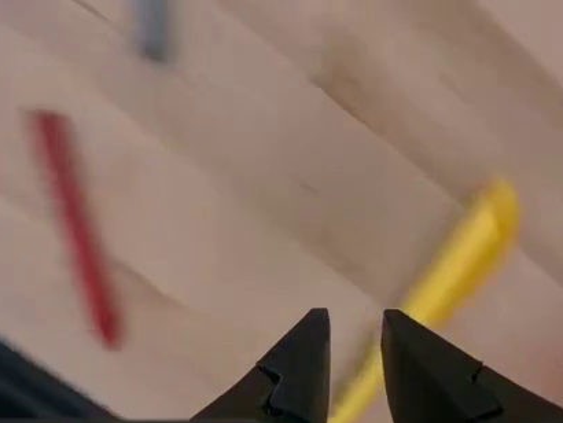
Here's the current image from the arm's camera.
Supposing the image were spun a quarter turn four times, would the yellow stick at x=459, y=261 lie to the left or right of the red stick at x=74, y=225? right
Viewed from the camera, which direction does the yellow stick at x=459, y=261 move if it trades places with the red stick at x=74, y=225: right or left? left
